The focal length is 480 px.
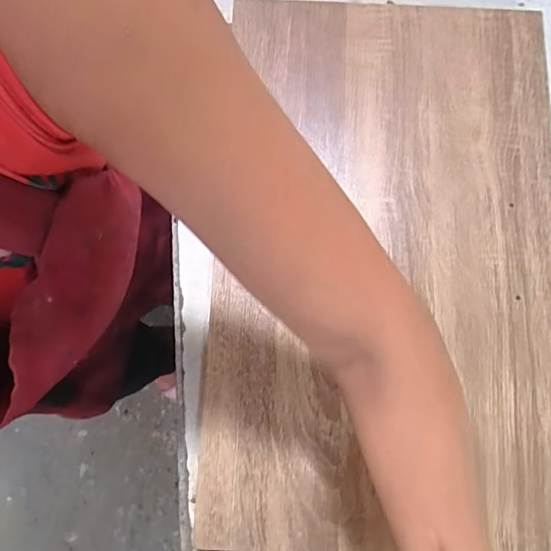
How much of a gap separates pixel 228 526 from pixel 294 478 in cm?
7.0

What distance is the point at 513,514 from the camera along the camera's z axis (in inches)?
17.07

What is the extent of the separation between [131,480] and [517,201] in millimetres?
1223

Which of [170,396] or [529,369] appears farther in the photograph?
[170,396]

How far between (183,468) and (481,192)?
1.360 ft

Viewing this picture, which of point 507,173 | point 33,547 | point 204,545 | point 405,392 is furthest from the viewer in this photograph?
point 33,547

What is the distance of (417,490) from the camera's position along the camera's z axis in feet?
0.914

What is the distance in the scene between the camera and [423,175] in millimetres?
487

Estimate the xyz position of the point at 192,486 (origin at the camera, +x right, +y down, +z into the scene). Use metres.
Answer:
(-0.082, 0.208, 0.482)

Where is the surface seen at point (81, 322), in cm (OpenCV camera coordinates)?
(-11.7, 2.7, 28.9)

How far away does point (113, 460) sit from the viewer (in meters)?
1.325

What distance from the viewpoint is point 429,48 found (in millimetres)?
513

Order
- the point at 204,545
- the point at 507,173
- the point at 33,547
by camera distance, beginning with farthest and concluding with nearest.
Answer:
the point at 33,547 > the point at 507,173 > the point at 204,545

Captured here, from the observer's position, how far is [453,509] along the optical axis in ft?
0.910

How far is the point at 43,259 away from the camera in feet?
0.788

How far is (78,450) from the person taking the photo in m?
1.331

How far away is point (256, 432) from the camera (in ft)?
1.459

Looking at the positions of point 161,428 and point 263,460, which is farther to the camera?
point 161,428

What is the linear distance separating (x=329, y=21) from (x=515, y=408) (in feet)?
1.461

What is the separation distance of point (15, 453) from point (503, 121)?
4.657ft

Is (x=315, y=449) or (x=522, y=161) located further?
(x=522, y=161)

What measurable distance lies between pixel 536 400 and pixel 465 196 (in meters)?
0.206

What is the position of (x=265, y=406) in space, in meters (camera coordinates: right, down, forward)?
(-0.009, 0.121, 0.449)
